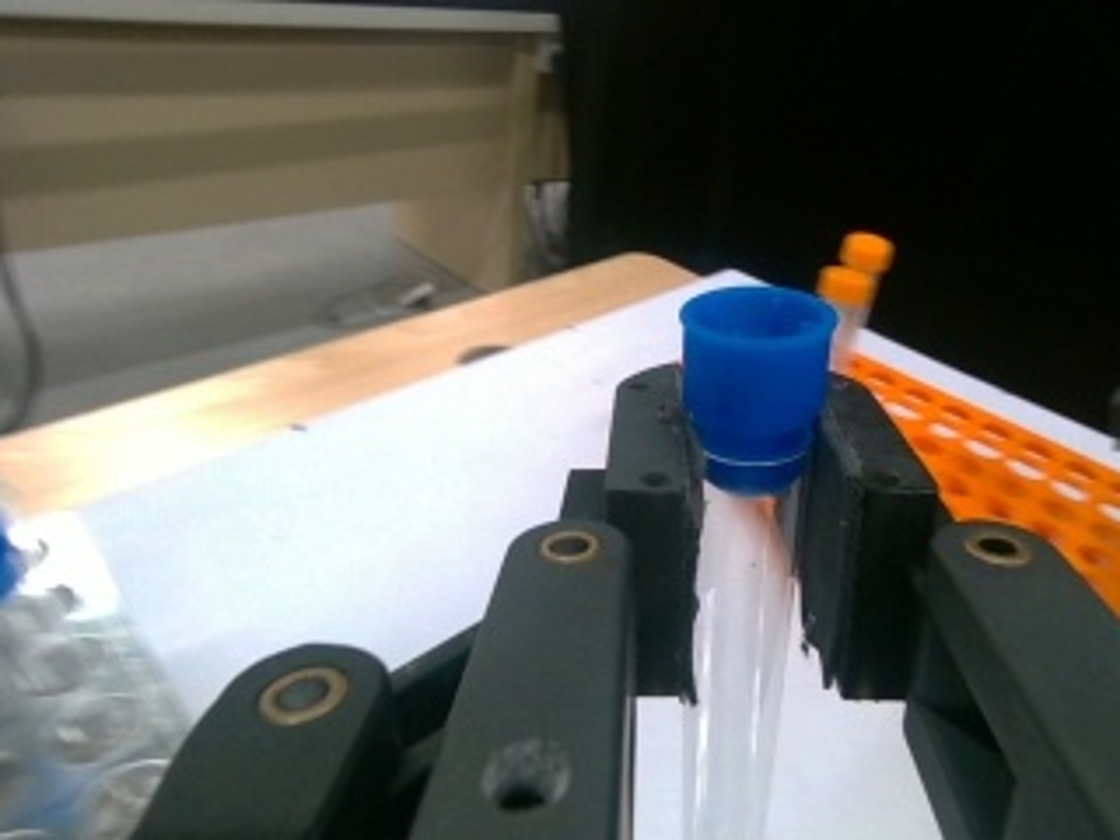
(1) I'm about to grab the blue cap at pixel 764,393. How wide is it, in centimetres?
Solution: 1.7 centimetres
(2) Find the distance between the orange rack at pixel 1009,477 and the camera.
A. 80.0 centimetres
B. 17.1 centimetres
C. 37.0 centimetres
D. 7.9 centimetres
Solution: C. 37.0 centimetres
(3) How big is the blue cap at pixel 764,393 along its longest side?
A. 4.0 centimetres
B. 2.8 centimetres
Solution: B. 2.8 centimetres
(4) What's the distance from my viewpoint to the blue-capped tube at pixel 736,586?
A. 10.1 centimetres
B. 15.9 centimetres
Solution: A. 10.1 centimetres
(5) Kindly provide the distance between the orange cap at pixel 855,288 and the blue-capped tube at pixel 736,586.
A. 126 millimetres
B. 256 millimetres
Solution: B. 256 millimetres
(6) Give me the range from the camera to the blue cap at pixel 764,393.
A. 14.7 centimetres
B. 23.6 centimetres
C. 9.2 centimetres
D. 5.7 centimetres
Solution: C. 9.2 centimetres
